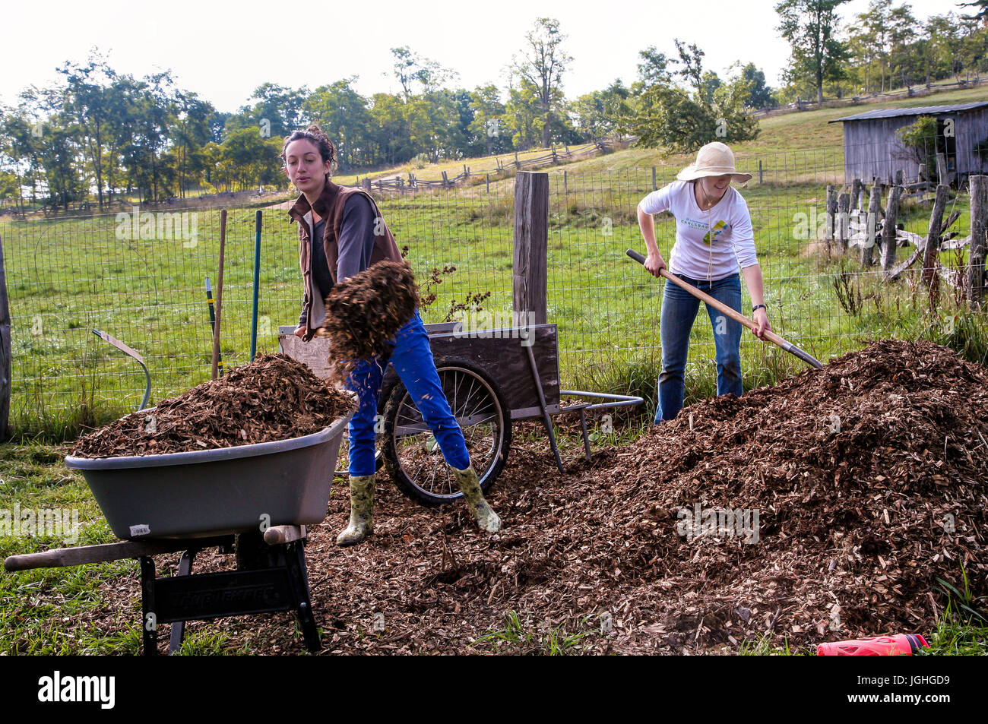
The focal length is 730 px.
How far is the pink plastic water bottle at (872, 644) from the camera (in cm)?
242.8
